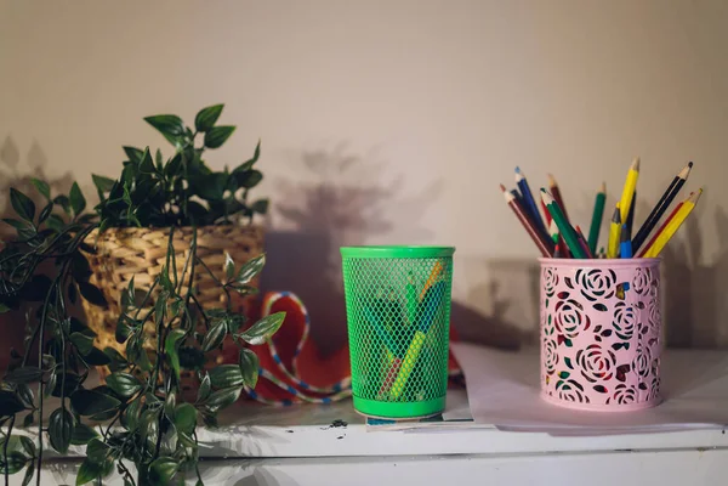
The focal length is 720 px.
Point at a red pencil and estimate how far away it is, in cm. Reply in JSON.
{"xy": [528, 224], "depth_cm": 49.0}
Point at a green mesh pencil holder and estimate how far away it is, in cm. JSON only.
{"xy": [398, 328], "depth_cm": 44.5}
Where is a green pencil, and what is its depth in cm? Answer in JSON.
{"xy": [597, 219], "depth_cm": 53.5}
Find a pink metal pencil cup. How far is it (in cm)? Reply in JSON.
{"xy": [601, 333], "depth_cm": 44.6}
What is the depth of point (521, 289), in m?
0.63
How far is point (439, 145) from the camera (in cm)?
62.4
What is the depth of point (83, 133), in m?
0.62
